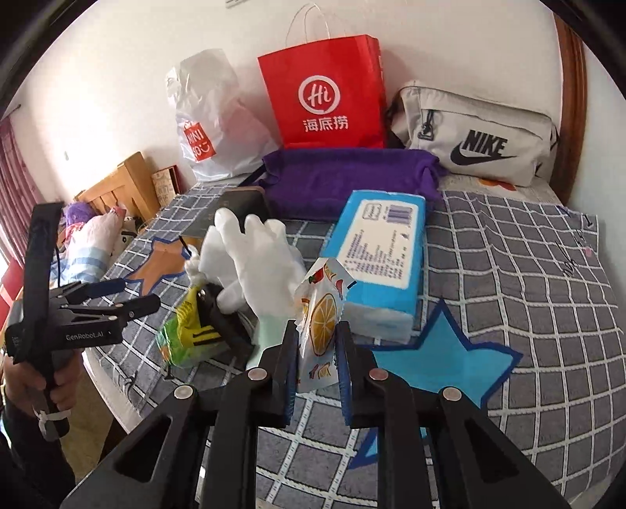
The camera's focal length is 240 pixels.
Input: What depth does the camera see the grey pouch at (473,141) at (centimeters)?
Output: 32.7cm
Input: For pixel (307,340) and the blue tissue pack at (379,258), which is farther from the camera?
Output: The blue tissue pack at (379,258)
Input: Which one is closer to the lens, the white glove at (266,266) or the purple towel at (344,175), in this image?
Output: The white glove
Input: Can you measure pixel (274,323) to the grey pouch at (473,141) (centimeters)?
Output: 44.1cm
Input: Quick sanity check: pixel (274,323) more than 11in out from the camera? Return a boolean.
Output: False
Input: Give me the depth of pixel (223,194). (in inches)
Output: 13.6in
